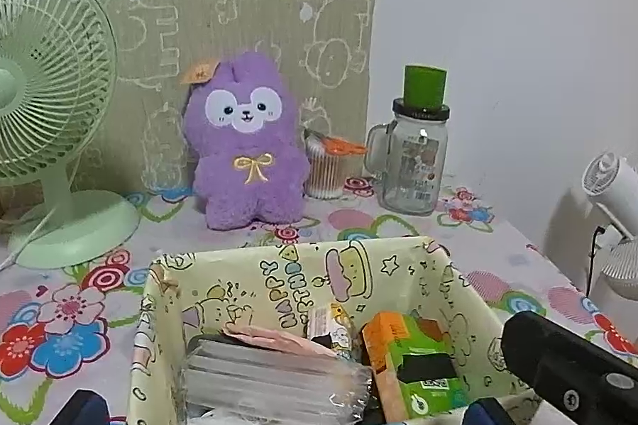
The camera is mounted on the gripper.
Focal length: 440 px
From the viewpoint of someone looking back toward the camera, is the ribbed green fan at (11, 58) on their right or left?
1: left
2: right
2: right
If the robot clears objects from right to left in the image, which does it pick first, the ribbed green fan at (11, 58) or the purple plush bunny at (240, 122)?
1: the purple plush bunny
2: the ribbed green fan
1: the purple plush bunny
